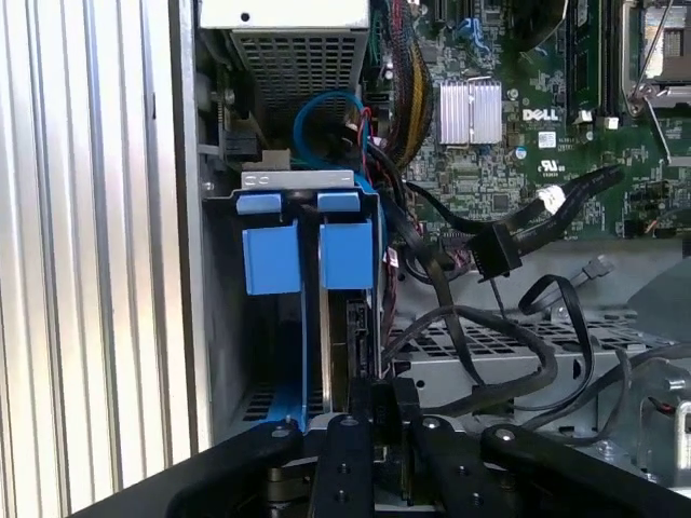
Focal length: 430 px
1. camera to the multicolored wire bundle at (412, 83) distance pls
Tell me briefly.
In camera coordinates, the multicolored wire bundle at (412, 83) has a depth of 22.2 cm.
